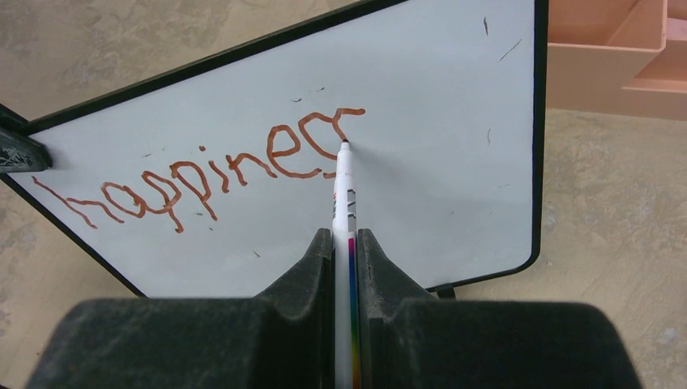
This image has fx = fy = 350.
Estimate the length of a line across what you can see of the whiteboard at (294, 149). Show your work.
Real span ≈ 26.8 cm
Endpoints: (53, 161), (534, 138)
Span in pixels = √((534 − 53)² + (161 − 138)²) = 482 px
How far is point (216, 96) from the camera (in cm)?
17.3
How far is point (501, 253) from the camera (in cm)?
24.8
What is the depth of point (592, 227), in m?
0.288
